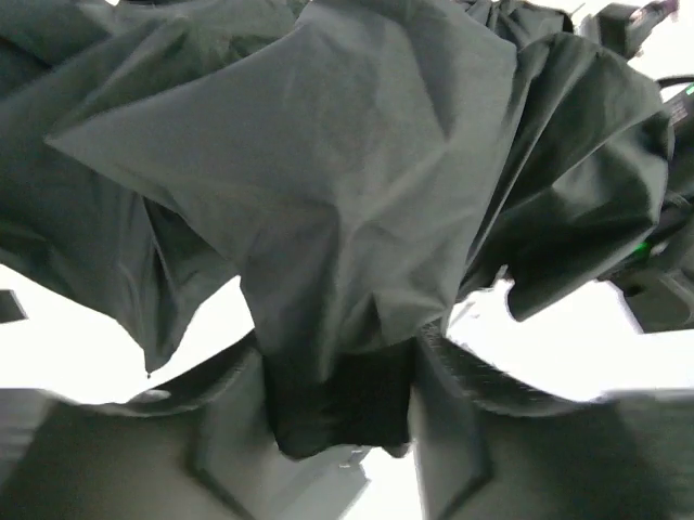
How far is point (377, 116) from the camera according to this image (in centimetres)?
9.5

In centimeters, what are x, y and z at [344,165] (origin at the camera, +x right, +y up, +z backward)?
(-0.1, 2.2, -9.4)

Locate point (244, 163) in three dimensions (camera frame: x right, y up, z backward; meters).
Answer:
(-0.024, 0.024, -0.097)

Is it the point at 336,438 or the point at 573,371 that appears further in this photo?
the point at 573,371

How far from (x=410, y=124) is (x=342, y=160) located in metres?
0.019

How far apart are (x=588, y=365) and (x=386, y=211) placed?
83.1cm

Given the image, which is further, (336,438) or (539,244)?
(539,244)

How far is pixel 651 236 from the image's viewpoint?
293 mm

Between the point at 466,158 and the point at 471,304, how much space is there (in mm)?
810

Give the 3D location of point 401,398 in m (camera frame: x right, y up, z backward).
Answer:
(0.014, -0.035, -0.114)

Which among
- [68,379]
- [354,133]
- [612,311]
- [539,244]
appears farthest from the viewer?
[612,311]

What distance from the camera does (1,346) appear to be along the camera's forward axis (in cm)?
35.0

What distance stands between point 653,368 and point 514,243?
687 mm

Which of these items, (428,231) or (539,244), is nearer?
(428,231)

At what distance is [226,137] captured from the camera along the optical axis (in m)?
0.098

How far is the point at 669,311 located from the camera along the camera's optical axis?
310 millimetres

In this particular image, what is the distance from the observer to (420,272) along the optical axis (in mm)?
109

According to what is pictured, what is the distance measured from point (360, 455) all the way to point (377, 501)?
0.076 metres

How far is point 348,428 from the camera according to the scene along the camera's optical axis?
0.384ft

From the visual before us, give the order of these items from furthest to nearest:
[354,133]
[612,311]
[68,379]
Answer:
[612,311], [68,379], [354,133]

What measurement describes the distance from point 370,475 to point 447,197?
0.592 m

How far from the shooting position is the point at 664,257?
0.976 feet

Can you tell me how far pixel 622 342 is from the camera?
720 mm
